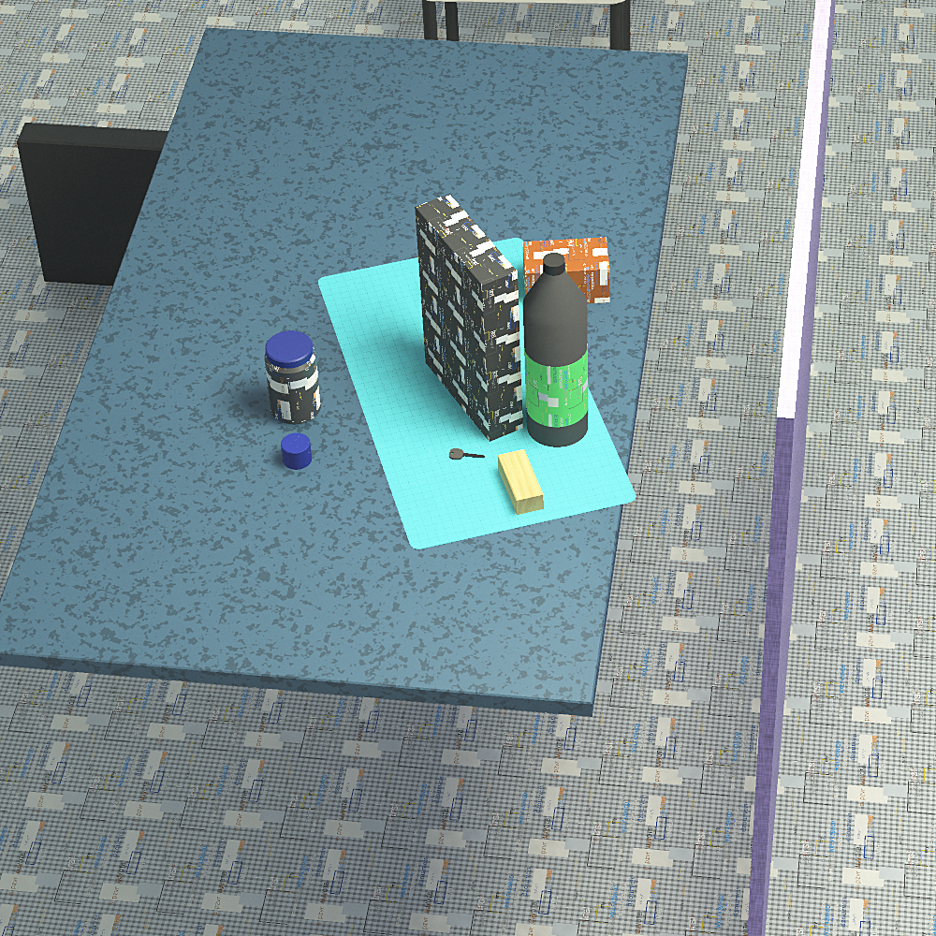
depth from camera for the key at (460, 454)
=> around 382 centimetres
depth from camera for the jar at (292, 377)
=> around 381 centimetres
depth from camera for the bottle at (556, 357)
=> around 370 centimetres
depth from camera for the block at (520, 482)
=> around 373 centimetres
